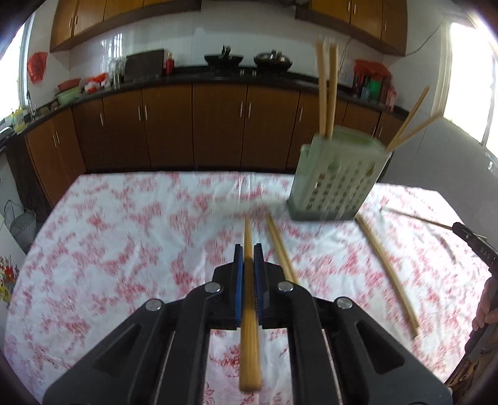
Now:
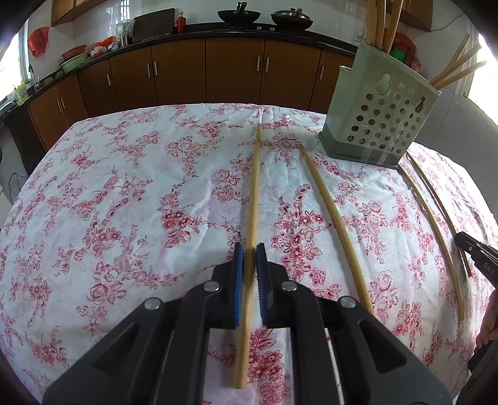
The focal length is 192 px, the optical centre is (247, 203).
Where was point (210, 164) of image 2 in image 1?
[203, 236]
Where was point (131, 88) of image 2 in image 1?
[123, 129]
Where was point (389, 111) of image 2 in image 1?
[340, 182]
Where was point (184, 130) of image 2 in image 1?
[180, 203]
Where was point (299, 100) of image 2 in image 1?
[280, 142]
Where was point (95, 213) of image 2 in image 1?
[121, 271]
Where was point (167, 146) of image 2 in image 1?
[169, 218]
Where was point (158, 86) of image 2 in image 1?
[148, 129]
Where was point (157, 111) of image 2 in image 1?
[156, 179]
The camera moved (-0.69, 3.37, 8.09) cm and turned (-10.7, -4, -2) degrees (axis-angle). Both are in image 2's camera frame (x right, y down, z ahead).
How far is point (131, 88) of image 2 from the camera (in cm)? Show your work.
Same point in image 1: (123, 129)
Lens distortion: too large to triangulate
Depth ≈ 105.4 cm
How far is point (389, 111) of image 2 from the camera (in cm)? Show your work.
Same point in image 1: (340, 182)
Lens distortion: too large to triangulate
Depth ≈ 15.4 cm
